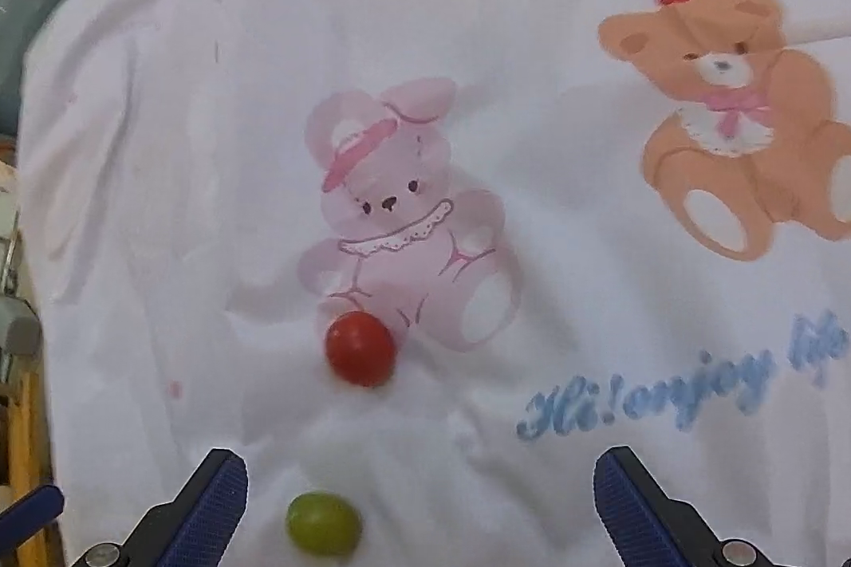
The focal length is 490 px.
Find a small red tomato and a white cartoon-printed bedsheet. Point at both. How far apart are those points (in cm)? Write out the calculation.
Small red tomato: pixel (360, 349), depth ≈ 20.6 cm
White cartoon-printed bedsheet: pixel (599, 151), depth ≈ 18.1 cm
Offset in the image plane ≈ 12.7 cm
Depth offset = 20.6 - 18.1 = 2.5 cm
Straight-line distance = √(offset in the image plane² + depth offset²) = √(12.7² + 2.5²) = 12.9 cm
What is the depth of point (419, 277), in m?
0.216
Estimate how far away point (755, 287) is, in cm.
14.8
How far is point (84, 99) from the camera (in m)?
0.338
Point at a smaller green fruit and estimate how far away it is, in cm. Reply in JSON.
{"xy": [323, 522], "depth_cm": 19.6}
